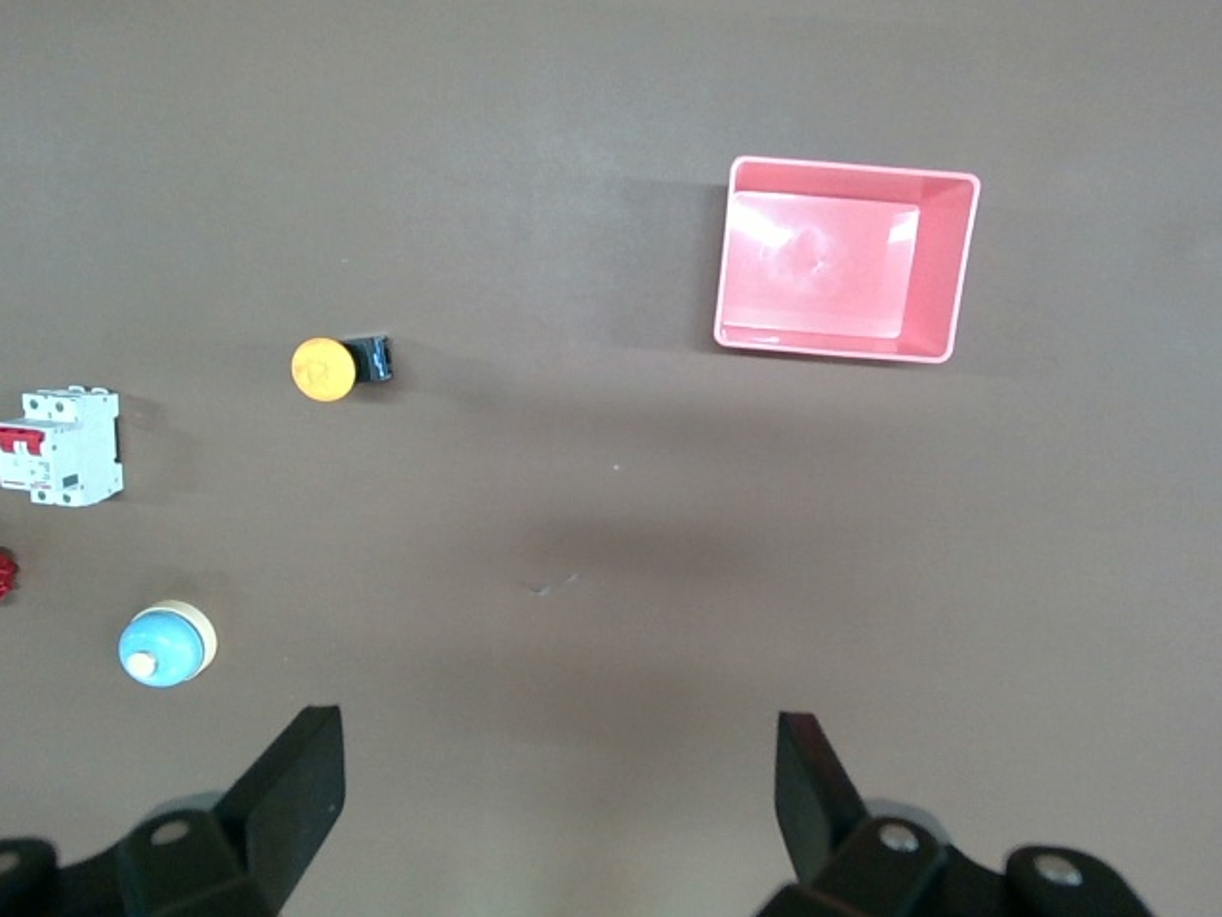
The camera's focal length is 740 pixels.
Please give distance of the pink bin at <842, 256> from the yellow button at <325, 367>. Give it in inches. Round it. 14
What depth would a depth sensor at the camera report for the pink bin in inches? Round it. 20
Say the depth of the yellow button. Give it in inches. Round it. 18
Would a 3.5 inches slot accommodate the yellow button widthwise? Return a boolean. true
